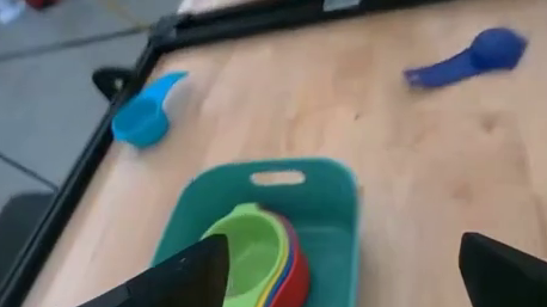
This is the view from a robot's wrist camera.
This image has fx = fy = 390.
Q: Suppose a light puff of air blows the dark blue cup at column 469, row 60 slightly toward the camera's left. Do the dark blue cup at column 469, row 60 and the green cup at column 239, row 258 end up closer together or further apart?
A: Closer together.
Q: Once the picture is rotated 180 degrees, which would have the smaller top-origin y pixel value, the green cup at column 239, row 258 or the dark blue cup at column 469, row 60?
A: The green cup.
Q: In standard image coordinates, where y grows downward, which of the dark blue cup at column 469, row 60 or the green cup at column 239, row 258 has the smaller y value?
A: The dark blue cup.
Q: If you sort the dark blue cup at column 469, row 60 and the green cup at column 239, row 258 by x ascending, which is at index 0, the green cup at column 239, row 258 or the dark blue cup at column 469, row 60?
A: The green cup.
